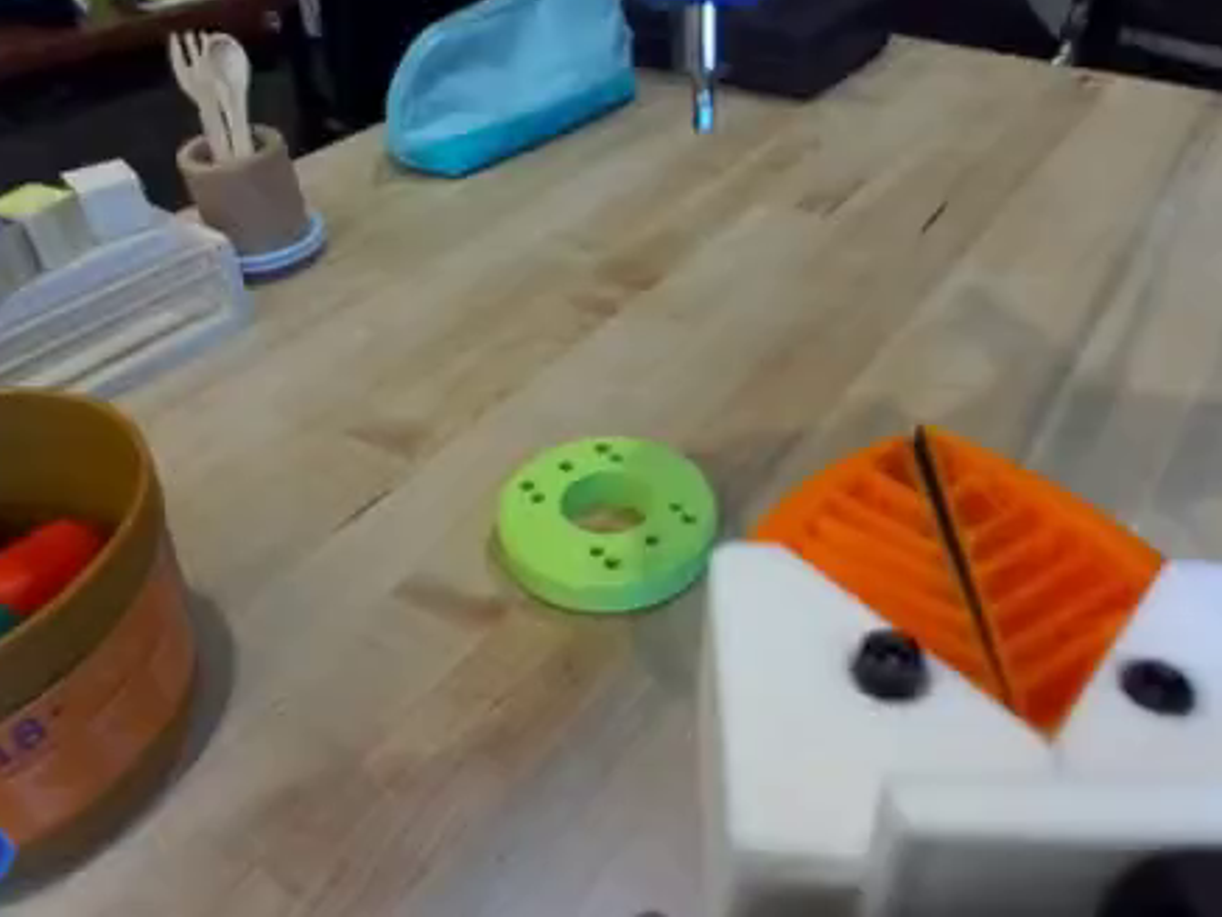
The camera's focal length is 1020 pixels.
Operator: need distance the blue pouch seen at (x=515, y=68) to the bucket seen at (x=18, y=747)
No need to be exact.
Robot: ~569 mm
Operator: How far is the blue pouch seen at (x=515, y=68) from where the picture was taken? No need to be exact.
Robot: 723 mm, roughly.
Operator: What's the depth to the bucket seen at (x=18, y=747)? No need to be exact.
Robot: Roughly 269 mm.
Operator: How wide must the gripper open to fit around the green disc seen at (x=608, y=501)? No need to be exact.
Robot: Around 86 mm across.
